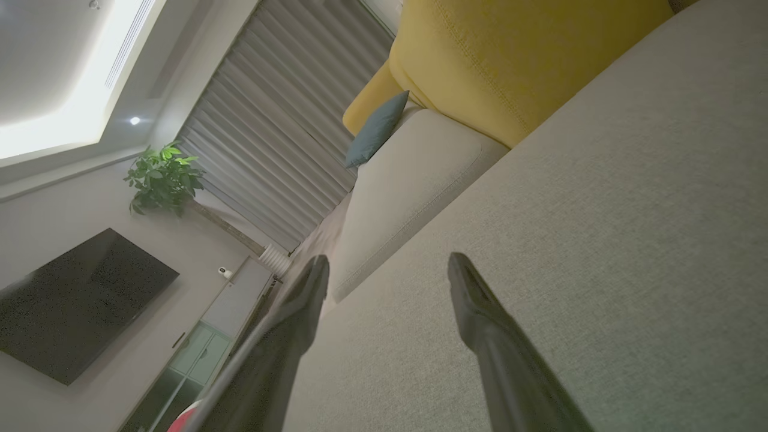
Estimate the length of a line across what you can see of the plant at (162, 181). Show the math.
Actual size ≈ 73.4 cm
Endpoints: (138, 213), (182, 158)
Apparent size = √((182 - 138)² + (213 - 158)²) = 70 px
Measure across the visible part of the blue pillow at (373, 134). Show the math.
Actual size ≈ 51.7 cm
Endpoints: (352, 166), (402, 92)
Apparent size = √((402 - 352)² + (166 - 92)²) = 89 px
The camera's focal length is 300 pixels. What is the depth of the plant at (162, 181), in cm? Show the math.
Distance = focal length × actual size / apparent size = 300 × 73.4 / 70 = 314.6 cm
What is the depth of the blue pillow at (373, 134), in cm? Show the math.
Distance = focal length × actual size / apparent size = 300 × 51.7 / 89 = 174.3 cm
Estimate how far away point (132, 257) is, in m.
2.564
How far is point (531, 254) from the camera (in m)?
0.251
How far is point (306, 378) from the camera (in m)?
0.429
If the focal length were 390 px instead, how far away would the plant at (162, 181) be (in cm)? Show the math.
Distance = focal length × actual size / apparent size = 390 × 73.4 / 70 = 408.9 cm
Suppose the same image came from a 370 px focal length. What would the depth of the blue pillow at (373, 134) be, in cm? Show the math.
Distance = focal length × actual size / apparent size = 370 × 51.7 / 89 = 214.9 cm
